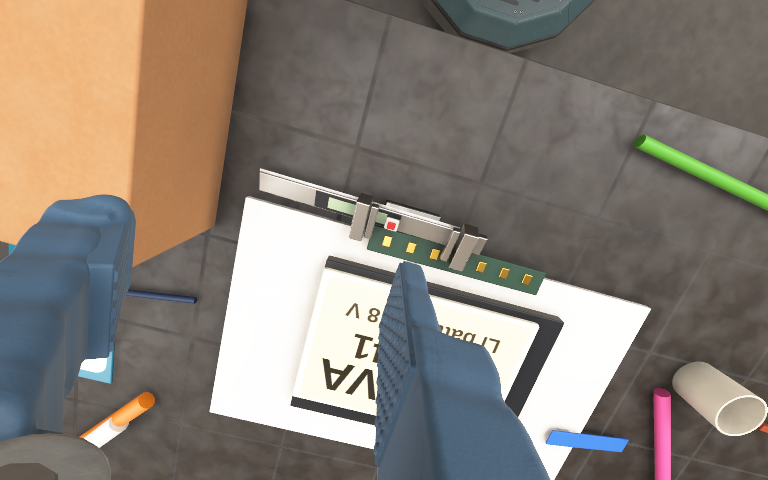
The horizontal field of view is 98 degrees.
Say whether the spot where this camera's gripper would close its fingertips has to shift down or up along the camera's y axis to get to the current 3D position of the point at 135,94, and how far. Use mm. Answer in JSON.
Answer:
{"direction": "up", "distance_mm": 142}

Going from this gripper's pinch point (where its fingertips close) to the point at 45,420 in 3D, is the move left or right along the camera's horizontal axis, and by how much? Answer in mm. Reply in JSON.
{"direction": "left", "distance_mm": 56}

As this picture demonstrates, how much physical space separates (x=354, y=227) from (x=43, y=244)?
366mm

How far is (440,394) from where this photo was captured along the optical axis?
2.55 inches

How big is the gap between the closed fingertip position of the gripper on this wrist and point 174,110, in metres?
0.314

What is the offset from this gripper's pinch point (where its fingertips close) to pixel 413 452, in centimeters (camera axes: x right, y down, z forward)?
(0.4, 1.6, -8.2)

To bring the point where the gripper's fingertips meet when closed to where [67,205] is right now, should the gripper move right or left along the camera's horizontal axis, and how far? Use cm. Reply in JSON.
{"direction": "left", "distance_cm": 9.3}

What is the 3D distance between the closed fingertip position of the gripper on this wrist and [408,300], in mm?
39

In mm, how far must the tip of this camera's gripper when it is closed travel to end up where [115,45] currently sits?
300

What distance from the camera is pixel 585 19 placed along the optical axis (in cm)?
105.9

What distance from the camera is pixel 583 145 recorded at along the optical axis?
456mm

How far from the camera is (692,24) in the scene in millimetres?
1061

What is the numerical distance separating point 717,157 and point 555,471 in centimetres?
56.5

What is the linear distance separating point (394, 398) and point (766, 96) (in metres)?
1.722

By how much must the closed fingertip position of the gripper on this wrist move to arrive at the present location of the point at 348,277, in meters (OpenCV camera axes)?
(-0.050, 0.029, 0.319)

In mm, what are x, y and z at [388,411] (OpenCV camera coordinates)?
(1, 41, 81)

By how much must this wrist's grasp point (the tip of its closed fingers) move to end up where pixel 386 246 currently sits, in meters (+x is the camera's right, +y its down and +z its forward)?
(0.002, -0.014, 0.329)

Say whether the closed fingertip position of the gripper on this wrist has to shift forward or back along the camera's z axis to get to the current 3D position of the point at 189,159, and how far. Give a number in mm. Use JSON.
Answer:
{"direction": "forward", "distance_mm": 233}

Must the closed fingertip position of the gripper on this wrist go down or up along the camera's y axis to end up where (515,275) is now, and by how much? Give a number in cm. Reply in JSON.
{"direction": "down", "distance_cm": 2.9}

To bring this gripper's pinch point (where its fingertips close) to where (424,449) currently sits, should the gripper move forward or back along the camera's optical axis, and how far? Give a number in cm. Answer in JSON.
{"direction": "back", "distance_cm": 8.7}
